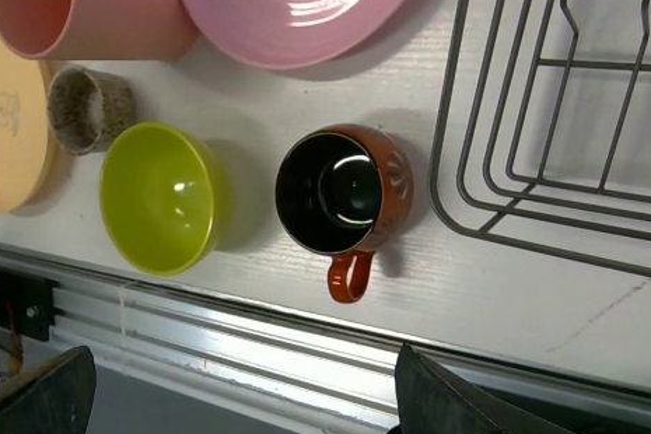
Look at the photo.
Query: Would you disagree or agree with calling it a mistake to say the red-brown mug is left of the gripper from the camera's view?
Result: Agree
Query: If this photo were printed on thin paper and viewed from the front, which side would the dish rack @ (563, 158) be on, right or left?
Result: Right
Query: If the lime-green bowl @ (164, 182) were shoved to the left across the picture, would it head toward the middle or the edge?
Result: The edge
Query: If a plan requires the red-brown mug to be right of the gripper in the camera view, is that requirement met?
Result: Yes
